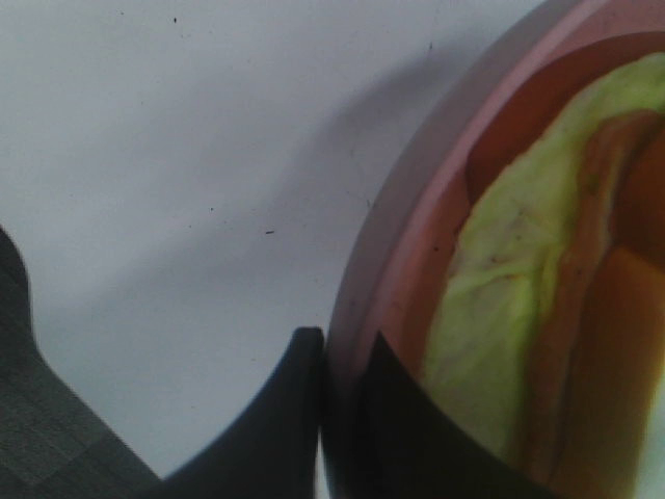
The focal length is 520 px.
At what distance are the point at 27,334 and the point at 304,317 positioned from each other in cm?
12.5

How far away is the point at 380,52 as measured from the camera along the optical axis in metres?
0.246

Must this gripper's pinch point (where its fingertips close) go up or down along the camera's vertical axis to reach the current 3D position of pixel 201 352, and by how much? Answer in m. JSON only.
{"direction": "down", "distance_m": 0.029}

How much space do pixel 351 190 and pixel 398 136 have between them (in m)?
0.036

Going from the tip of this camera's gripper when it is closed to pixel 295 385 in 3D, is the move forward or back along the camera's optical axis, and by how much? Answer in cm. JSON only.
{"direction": "back", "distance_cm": 3.2}

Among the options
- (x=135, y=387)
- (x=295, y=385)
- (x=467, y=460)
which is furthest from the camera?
(x=135, y=387)

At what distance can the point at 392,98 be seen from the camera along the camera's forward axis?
0.840ft

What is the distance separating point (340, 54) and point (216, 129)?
66 mm

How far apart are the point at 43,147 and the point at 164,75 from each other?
54 mm

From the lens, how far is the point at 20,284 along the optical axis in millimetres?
211

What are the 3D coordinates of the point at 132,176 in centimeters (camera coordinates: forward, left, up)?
(21.6, 8.3, 2.2)

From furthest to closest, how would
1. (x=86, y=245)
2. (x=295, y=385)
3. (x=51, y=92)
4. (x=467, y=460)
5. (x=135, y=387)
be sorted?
(x=135, y=387)
(x=86, y=245)
(x=51, y=92)
(x=295, y=385)
(x=467, y=460)

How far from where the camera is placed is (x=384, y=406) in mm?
82

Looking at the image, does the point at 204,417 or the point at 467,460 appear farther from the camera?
the point at 204,417

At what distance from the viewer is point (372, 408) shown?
0.270 feet

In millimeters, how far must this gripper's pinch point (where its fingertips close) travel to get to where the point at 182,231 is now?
133

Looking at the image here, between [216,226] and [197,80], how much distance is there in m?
0.064

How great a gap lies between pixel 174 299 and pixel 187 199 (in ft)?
0.157

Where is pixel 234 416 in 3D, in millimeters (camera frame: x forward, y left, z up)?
(271, 51, -97)

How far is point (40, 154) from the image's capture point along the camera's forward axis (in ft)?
0.656

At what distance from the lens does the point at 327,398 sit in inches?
3.94

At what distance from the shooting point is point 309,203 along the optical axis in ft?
0.833

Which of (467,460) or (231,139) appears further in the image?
(231,139)

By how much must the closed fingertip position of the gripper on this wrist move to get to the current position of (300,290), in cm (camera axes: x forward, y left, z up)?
(14.6, 1.6, 0.0)

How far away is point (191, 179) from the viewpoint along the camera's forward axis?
0.227 m

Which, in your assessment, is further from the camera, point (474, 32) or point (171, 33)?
point (474, 32)

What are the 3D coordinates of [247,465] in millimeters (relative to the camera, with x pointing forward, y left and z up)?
(66, 11, -30)
